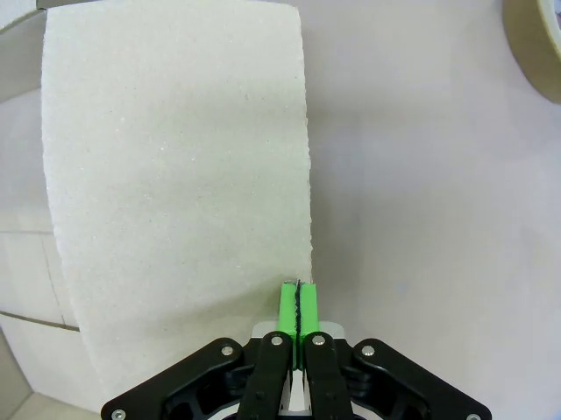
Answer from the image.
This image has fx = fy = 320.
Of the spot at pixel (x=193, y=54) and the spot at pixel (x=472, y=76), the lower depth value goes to the spot at pixel (x=193, y=54).
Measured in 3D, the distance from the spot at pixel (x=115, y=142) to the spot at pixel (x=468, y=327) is 10.7 inches.
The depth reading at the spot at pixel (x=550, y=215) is 7.7 inches.
